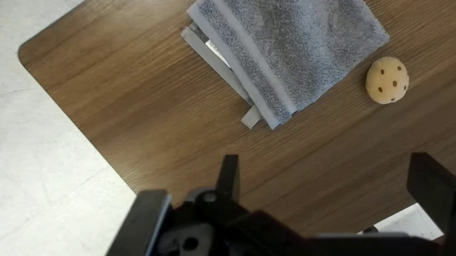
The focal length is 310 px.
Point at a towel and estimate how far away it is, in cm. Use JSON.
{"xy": [294, 37], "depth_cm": 35.2}
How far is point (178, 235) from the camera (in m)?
0.110
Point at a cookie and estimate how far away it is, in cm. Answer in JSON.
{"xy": [387, 80], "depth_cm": 35.6}
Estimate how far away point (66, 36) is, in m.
0.353
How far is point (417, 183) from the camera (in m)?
0.153
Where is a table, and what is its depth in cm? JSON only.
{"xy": [127, 96], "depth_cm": 38.0}
